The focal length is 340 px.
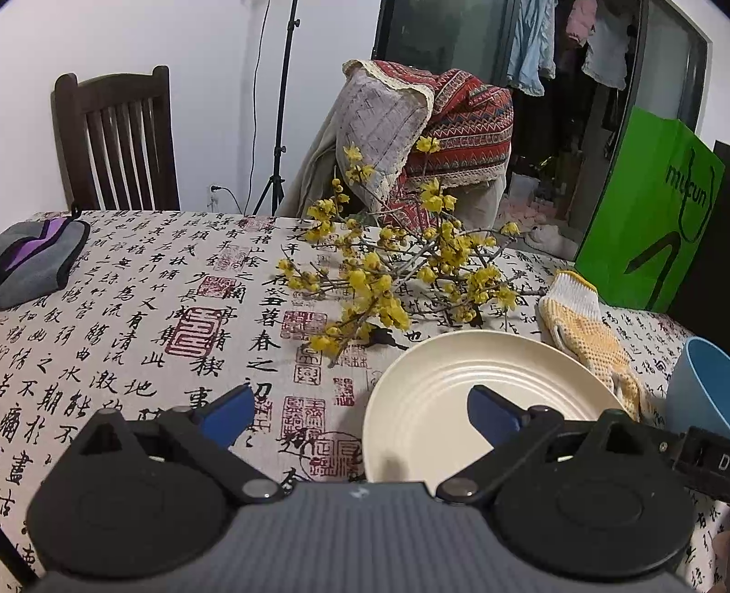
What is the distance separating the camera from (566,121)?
115.82 inches

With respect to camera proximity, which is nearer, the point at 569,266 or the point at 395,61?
the point at 569,266

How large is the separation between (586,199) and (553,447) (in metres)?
3.995

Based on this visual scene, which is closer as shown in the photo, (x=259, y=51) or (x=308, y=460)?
(x=308, y=460)

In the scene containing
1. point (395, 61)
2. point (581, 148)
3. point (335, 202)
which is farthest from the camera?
point (581, 148)

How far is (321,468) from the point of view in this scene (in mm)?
172

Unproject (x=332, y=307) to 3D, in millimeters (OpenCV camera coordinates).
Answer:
(-28, 9, 294)

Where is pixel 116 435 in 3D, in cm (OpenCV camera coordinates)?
(-6.5, 3.6, 6.7)

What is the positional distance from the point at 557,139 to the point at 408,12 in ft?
8.712

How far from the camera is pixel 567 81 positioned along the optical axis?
7.681 feet

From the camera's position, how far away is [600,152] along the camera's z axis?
281.8 cm

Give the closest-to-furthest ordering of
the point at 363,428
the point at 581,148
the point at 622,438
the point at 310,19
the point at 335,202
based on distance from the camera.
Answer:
1. the point at 622,438
2. the point at 363,428
3. the point at 335,202
4. the point at 310,19
5. the point at 581,148

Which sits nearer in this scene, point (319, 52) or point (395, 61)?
point (319, 52)

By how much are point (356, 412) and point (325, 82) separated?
5.162ft

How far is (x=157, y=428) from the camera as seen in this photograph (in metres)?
0.081

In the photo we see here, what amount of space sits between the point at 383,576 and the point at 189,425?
0.066 m

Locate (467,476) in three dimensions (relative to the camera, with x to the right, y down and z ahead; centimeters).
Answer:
(2.1, 3.7, 6.2)

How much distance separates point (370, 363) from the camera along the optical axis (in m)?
0.247

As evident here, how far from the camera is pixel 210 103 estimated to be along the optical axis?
1.109m

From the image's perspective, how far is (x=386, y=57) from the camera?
142.2 cm

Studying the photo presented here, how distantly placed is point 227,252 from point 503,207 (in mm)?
3364

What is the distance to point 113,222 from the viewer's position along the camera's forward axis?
373 millimetres

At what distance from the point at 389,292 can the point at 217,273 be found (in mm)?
172
